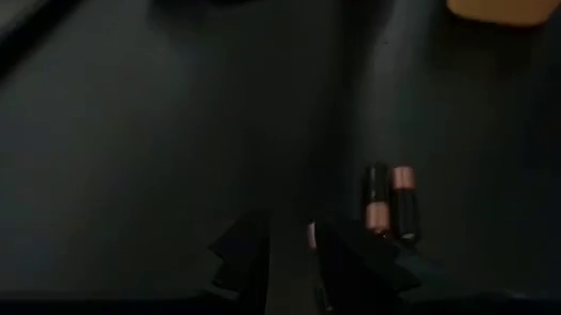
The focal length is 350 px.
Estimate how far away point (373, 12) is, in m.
0.36
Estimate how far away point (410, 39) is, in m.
0.33
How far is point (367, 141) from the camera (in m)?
0.26
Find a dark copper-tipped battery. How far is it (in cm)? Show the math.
Position in the image: (404, 207)
Endpoints: (399, 167), (407, 243)
Apparent span = sqrt((407 - 399)^2 + (243 - 167)^2) = 76 px
True span: about 4.9 cm
Depth = focal length * true span / apparent span = 350 * 4.9 / 76 = 22.6 cm
